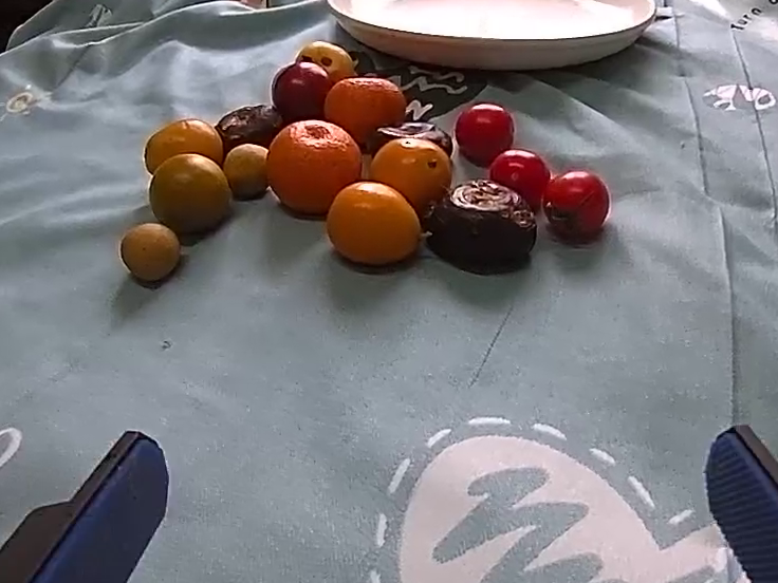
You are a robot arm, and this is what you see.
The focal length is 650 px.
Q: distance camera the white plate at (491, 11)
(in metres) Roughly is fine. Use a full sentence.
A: The z-distance from the camera to the white plate at (491, 11) is 0.52 m.
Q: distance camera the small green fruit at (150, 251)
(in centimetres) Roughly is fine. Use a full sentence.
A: Looking through the camera, the small green fruit at (150, 251) is about 26 cm away.
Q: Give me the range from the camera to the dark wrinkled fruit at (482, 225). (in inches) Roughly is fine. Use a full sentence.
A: From where the picture was taken, the dark wrinkled fruit at (482, 225) is about 10 in away.
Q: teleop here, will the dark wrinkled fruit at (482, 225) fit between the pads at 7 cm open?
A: yes
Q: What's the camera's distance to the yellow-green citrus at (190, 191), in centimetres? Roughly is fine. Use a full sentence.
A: The range from the camera to the yellow-green citrus at (190, 191) is 28 cm.
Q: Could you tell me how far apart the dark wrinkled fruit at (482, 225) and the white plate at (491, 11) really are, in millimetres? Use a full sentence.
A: The distance separating the dark wrinkled fruit at (482, 225) and the white plate at (491, 11) is roughly 316 mm.
